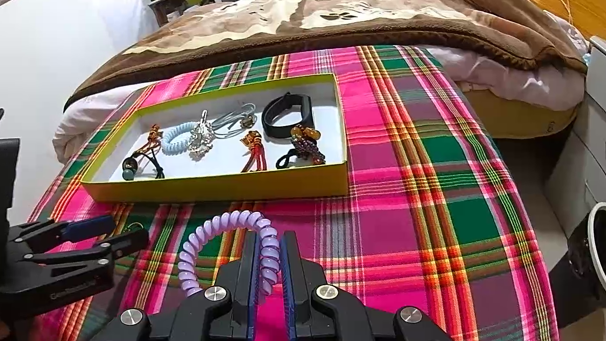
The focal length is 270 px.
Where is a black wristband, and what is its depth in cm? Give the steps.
Position in the image: (287, 101)
Edge pixels: (261, 118), (312, 112)
Apparent span = sqrt((312 - 261)**2 + (118 - 112)**2) = 51 px
True span ~ 5.4 cm
Distance from the camera = focal length * true span / apparent span = 270 * 5.4 / 51 = 28.6 cm
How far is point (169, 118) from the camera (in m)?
0.352
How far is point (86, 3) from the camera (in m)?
1.330
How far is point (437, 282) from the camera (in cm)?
13.4
